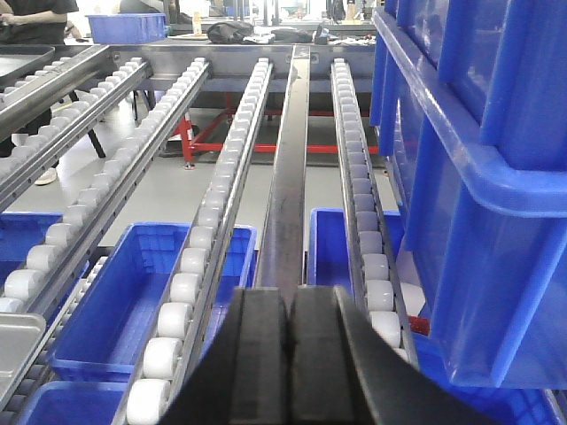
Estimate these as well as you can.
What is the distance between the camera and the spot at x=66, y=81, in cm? 88.1 centimeters
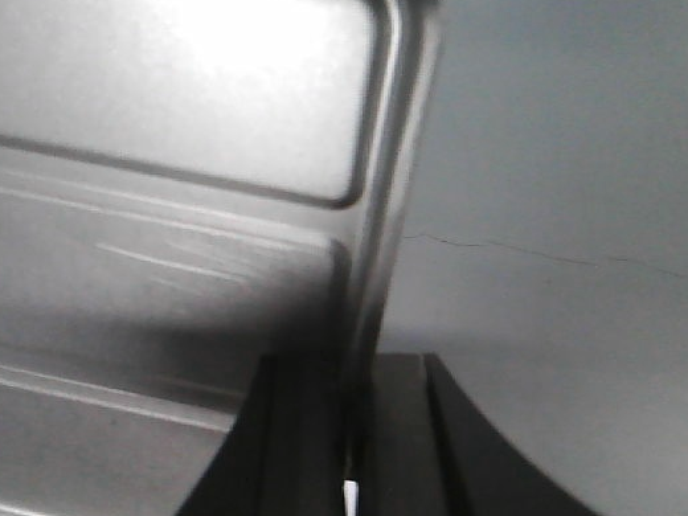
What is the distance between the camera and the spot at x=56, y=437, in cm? 13.6 centimeters
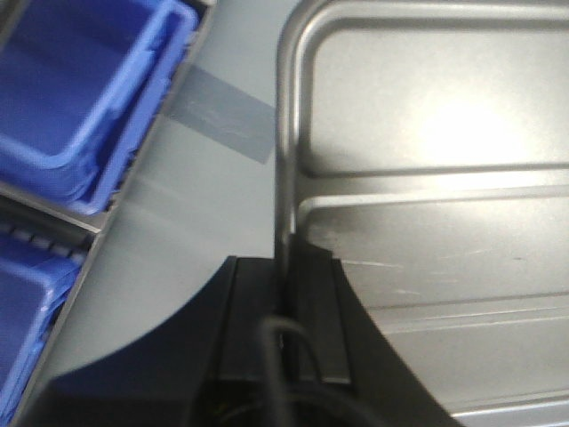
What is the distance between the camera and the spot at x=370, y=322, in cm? 7.8 centimeters
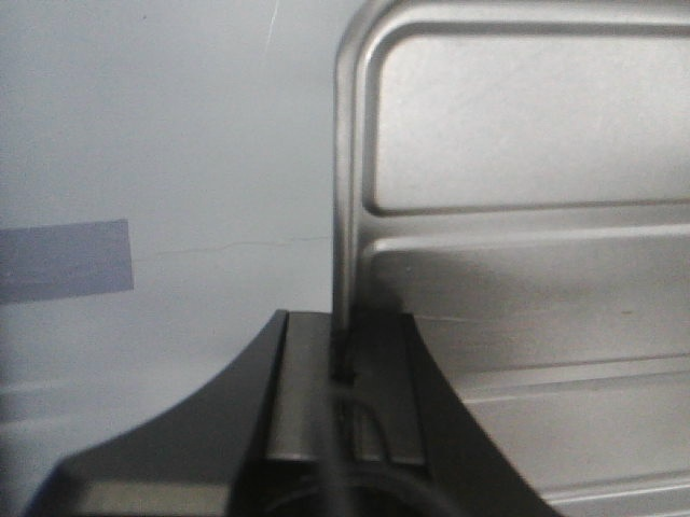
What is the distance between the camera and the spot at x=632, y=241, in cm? 12.2 centimeters
